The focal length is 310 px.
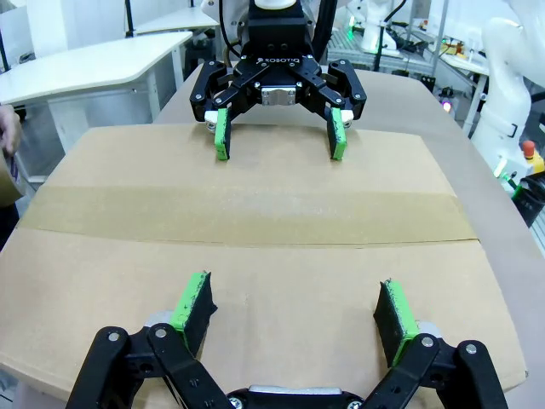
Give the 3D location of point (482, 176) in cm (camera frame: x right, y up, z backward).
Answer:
(34.2, 5.3, -42.2)

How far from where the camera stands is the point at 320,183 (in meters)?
0.212

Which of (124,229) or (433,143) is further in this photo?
(433,143)

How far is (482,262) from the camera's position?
0.522 feet

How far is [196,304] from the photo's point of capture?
11.5 centimetres

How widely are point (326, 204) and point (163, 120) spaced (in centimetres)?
43.2

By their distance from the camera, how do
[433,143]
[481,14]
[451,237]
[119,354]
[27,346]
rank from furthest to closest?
[481,14] → [433,143] → [451,237] → [27,346] → [119,354]

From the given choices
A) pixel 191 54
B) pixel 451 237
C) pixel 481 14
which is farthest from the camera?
pixel 191 54

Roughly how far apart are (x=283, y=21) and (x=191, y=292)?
229mm

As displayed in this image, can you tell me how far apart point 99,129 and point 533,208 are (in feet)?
2.476

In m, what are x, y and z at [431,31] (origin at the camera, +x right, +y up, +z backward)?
(0.913, 1.022, -1.408)

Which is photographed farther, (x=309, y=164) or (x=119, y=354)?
(x=309, y=164)

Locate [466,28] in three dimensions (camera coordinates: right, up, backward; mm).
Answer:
(1110, 1038, -1303)

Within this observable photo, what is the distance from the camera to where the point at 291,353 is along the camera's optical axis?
0.412ft

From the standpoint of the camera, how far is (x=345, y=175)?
22.0 centimetres

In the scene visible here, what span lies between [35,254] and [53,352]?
0.076m

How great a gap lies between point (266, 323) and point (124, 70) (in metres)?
0.901

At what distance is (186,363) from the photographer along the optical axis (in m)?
0.082

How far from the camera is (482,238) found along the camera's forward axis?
32.9 centimetres

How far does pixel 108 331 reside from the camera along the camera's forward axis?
0.091 m

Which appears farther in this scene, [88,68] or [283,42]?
[88,68]

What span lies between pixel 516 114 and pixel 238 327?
2.268 feet

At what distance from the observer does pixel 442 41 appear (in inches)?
56.81
